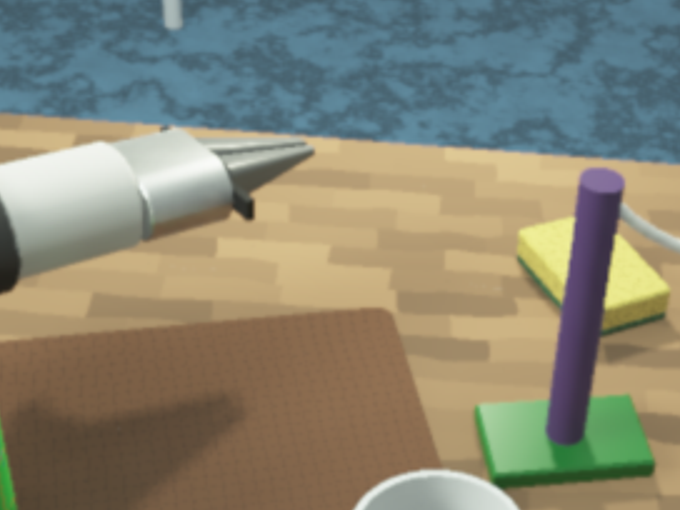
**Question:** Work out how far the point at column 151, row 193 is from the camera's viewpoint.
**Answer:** Seen from the camera, the point at column 151, row 193 lies at a depth of 883 millimetres.

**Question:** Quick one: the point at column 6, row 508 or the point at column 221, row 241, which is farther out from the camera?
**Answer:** Checking the point at column 221, row 241 against the point at column 6, row 508, the farther from the camera turns out to be the point at column 221, row 241.

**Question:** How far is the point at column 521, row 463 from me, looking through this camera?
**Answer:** The distance from the camera to the point at column 521, row 463 is 881 millimetres.

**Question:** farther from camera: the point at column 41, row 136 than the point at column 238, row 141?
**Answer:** yes

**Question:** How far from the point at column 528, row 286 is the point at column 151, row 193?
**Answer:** The point at column 151, row 193 and the point at column 528, row 286 are 294 millimetres apart.

